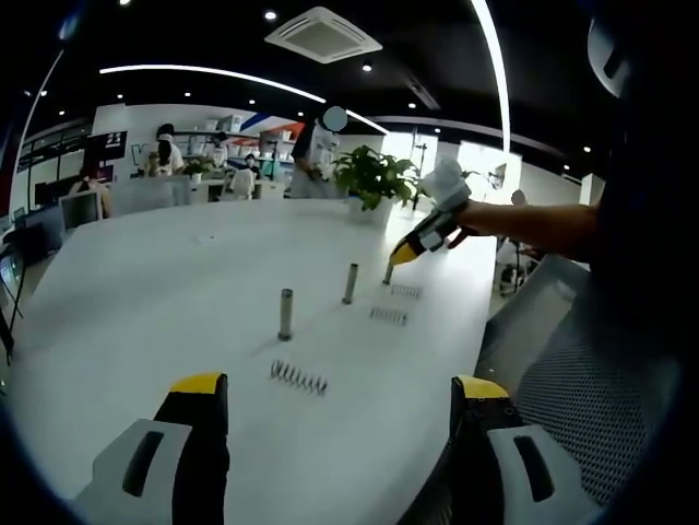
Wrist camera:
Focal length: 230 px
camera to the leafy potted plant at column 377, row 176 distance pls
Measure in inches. 32.5 in
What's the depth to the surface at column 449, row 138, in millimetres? 4338 mm
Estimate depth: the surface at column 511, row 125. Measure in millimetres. 2903 mm
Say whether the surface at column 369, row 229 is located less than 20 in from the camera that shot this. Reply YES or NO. NO
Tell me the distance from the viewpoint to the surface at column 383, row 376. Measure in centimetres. 21.7 cm
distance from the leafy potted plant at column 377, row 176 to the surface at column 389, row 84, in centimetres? 400.3 cm
